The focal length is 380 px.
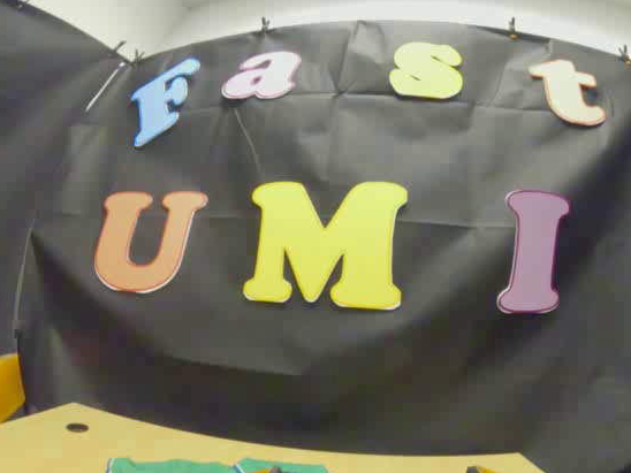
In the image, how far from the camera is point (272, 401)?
2.375 ft

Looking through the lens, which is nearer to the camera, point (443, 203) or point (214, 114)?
point (443, 203)

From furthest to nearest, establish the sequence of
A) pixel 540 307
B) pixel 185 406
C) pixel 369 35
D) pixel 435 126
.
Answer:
pixel 369 35 → pixel 435 126 → pixel 185 406 → pixel 540 307

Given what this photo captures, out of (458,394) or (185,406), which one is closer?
(458,394)

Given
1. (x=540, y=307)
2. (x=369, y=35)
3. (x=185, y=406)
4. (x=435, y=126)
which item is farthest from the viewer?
(x=369, y=35)

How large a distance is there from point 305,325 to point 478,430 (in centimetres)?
46.6

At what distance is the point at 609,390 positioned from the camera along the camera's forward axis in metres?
0.542

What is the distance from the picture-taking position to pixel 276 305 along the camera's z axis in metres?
0.778

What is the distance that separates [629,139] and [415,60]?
63.9 cm

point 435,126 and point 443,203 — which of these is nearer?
point 443,203

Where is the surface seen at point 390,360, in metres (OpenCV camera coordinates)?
(0.151, 0.285, 0.700)

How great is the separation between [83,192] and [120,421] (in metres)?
0.738

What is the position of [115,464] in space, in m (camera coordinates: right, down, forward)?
(-0.368, 0.397, 0.445)

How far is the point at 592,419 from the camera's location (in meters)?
0.532

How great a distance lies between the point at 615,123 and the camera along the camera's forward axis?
0.731 metres

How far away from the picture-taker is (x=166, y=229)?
886mm

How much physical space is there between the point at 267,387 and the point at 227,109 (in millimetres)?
829

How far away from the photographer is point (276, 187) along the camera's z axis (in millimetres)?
864

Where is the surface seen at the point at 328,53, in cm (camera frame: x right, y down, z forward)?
(1.0, -61.9, 96.7)

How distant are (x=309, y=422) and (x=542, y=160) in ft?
2.900

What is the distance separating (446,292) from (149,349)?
0.694 meters

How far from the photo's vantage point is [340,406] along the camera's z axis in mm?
703

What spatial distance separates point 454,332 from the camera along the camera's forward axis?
685 millimetres
